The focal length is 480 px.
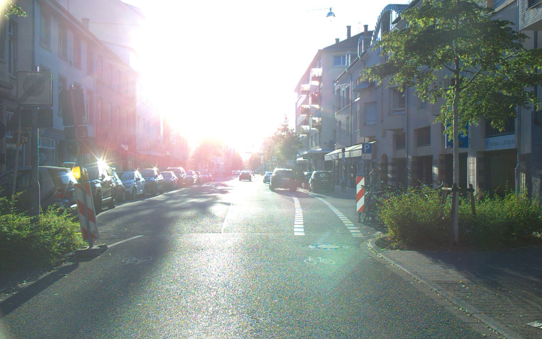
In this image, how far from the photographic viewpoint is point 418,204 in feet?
35.9

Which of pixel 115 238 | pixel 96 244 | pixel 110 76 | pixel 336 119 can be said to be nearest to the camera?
pixel 96 244

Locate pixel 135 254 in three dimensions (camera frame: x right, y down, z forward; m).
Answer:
(-2.47, 1.49, 8.75)

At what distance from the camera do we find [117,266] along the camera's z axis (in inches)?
308

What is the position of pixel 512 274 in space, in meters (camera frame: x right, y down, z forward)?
(3.57, 1.48, 7.05)

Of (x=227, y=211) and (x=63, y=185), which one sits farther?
(x=227, y=211)

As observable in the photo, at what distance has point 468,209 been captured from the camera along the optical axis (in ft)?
34.9

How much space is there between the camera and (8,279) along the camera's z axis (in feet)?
22.7

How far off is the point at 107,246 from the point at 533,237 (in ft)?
29.5

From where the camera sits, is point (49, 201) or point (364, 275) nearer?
point (364, 275)

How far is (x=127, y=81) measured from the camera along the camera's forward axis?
41.5m

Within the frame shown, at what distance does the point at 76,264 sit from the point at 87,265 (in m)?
0.21

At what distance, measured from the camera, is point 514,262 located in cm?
803

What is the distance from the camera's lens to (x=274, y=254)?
8749 mm

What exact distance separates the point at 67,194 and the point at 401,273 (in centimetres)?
843

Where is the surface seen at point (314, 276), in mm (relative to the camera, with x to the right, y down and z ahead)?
(639, 1486, 7011)

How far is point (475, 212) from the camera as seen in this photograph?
9.92 m

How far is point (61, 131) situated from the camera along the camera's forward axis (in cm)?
2660

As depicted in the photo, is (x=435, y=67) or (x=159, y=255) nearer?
(x=159, y=255)

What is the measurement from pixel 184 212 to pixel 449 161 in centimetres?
1432

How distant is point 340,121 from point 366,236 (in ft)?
129

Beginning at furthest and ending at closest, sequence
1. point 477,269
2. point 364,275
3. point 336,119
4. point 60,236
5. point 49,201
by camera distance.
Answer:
point 336,119 → point 49,201 → point 60,236 → point 477,269 → point 364,275

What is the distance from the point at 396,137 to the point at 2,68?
23.2 metres
